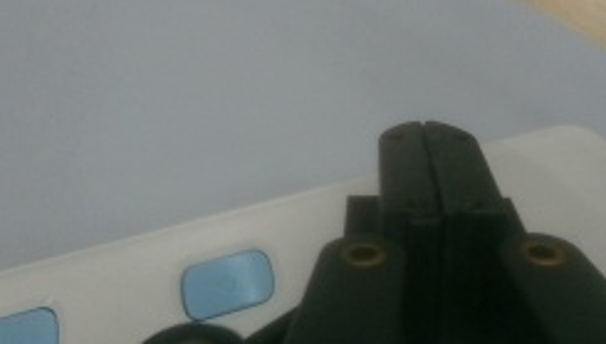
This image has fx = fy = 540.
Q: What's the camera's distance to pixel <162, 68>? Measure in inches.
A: 6.9 in.
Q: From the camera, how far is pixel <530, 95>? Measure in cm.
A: 16.3 cm.
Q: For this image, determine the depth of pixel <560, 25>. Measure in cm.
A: 17.2 cm.
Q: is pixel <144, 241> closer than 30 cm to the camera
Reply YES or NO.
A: YES.
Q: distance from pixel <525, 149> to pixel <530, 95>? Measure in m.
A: 0.050 m.
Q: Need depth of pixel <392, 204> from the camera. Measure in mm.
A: 81 mm.
